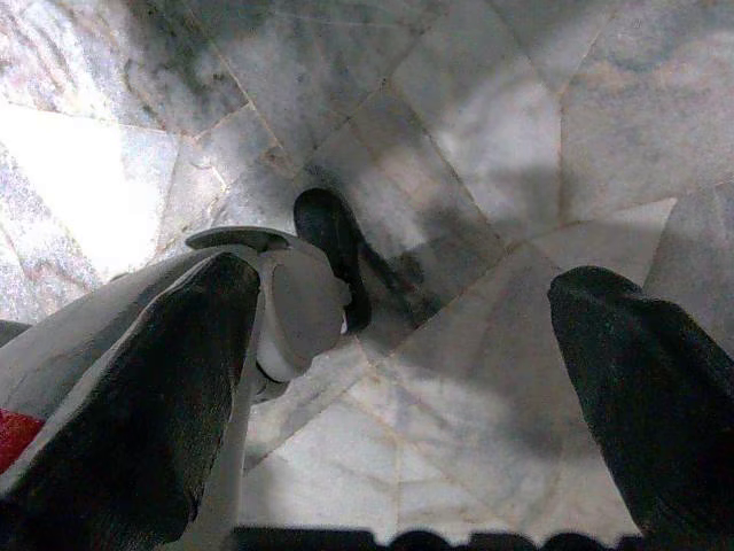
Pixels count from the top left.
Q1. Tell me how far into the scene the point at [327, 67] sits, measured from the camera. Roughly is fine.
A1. 58 centimeters

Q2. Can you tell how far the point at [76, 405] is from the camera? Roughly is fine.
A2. 6 centimeters

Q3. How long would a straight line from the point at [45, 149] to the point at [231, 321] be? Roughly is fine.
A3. 68 centimeters

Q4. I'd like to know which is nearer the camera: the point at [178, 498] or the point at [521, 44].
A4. the point at [178, 498]

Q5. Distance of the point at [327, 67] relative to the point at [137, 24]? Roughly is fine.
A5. 25 centimeters

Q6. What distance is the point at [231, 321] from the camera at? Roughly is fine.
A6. 9 centimeters

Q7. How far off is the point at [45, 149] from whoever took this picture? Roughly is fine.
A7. 61 centimeters

